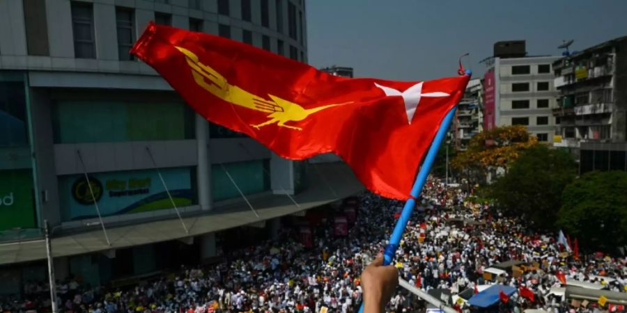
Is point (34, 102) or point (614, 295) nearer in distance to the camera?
point (614, 295)

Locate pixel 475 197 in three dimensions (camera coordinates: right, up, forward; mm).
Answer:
(16720, -4207, 48594)

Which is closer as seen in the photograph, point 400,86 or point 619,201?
point 400,86

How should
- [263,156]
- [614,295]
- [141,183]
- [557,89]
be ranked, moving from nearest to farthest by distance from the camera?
[614,295] → [141,183] → [263,156] → [557,89]

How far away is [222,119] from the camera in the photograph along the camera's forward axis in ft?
23.4

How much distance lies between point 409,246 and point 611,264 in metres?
9.74

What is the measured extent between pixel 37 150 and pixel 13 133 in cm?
122

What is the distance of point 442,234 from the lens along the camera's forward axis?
27.4 m

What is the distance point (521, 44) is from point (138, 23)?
6467 cm

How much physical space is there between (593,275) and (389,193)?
18.5 m

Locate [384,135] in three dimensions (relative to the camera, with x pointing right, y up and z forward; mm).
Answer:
(1037, 312, 6906)

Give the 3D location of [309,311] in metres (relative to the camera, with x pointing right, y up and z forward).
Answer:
(-0.14, -5.68, 17.25)

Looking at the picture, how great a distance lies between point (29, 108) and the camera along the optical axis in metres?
21.1

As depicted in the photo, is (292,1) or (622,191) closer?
(622,191)

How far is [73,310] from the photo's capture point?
18.8 meters

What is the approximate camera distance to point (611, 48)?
136ft

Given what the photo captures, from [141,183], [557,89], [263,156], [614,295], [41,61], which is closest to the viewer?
[614,295]

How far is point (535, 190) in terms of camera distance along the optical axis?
32.6 metres

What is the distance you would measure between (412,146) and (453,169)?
62.9m

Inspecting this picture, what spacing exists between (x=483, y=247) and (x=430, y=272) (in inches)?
204

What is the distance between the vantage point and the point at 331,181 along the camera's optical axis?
136 ft

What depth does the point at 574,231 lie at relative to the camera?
2764 centimetres

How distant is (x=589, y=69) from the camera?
148ft
